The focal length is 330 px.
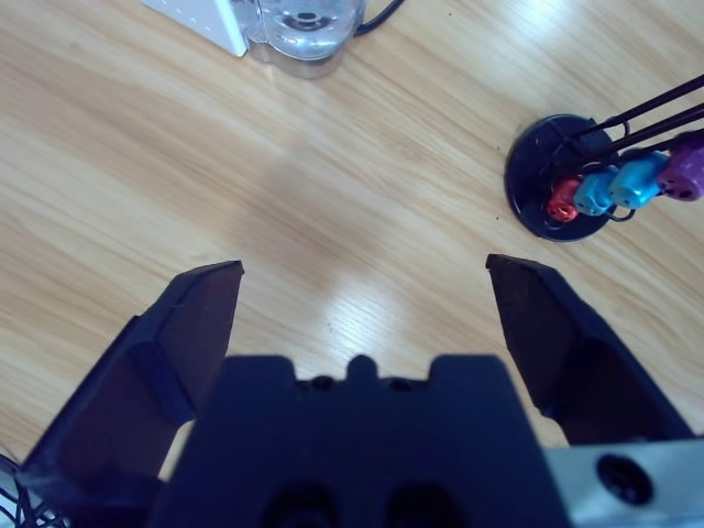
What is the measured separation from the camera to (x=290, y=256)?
10.67 inches

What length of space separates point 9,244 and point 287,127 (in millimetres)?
235

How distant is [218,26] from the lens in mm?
222

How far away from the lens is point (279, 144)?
0.264 m

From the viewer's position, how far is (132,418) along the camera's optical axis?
6.8 cm

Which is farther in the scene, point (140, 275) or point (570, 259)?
point (570, 259)

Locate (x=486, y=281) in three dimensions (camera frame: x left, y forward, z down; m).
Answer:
(-0.112, 0.293, 0.001)

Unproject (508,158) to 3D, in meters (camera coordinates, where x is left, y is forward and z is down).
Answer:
(-0.130, 0.288, -0.107)

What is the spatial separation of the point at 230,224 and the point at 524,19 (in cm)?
30.9

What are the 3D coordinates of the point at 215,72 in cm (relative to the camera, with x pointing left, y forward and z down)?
(11.5, 25.5, -16.3)

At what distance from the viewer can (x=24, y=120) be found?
0.240m

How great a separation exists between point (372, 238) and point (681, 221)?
1.002ft

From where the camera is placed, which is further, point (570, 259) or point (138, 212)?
point (570, 259)

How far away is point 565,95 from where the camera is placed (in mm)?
289

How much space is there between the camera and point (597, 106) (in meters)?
0.294

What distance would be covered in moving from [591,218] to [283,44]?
0.953 ft

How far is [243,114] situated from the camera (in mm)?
259

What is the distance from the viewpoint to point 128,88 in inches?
9.76

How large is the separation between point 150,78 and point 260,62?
3.35 inches

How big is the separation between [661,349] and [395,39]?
0.384 metres

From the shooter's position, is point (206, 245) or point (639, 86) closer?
point (206, 245)
